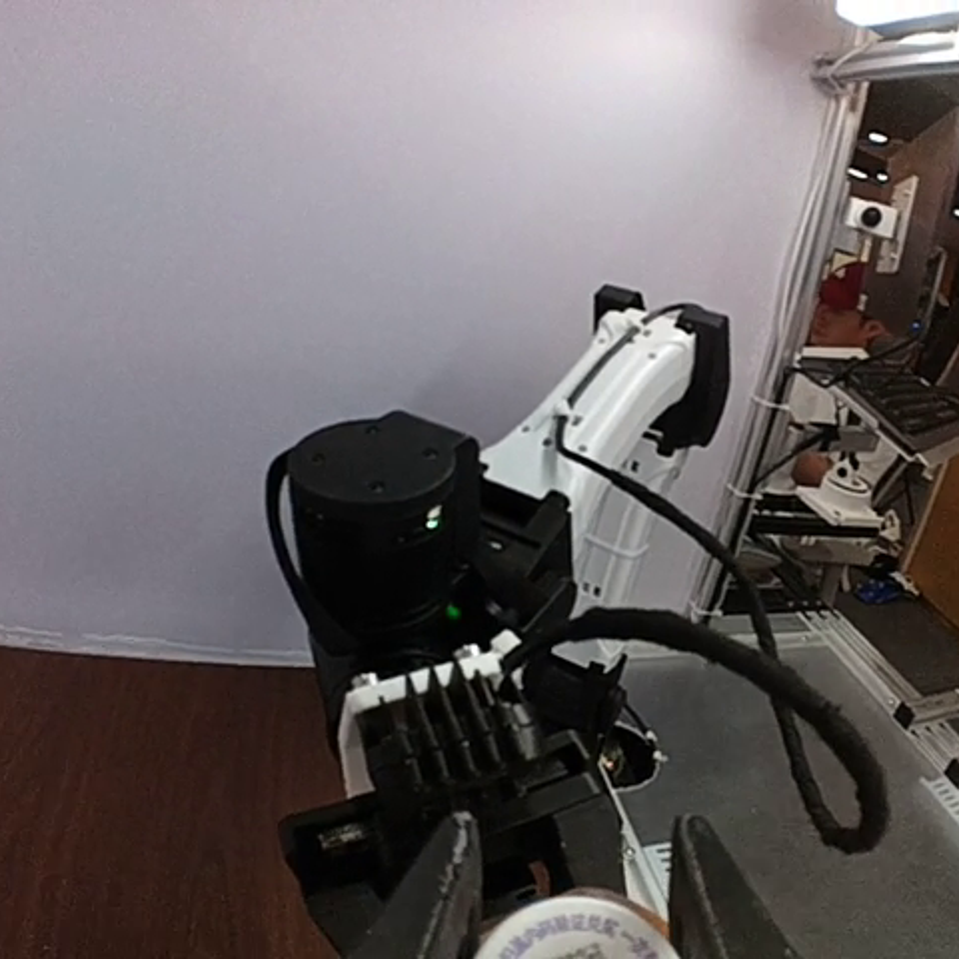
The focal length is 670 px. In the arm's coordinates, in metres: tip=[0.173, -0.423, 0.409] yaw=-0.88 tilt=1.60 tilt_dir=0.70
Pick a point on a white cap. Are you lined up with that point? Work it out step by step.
White cap: at (582, 932)
Where the gripper would land, going straight down: below the picture
Offset right in the picture ~ 0.002 m
Offset up in the picture ~ -0.017 m (measured in the arm's xy plane; from this camera angle, the point appears above the landing spot)
Picture right, in the arm's axes = (cos(yaw), sin(yaw)) = (cos(-0.88), sin(-0.88)) = (0.637, -0.771)
Picture up, in the arm's axes = (-sin(yaw), cos(yaw)) = (0.771, 0.637)
Move = offset right * picture right + offset up * picture up = 0.002 * (0.637, -0.771) + (-0.017) * (0.771, 0.637) = (-0.012, -0.012) m
New position = tip + move = (0.173, -0.423) + (-0.012, -0.012) = (0.161, -0.435) m
Length of the move = sqrt((-0.012)**2 + (-0.012)**2) = 0.017 m
Lined up (within 0.02 m)? 0.017 < 0.02, so yes
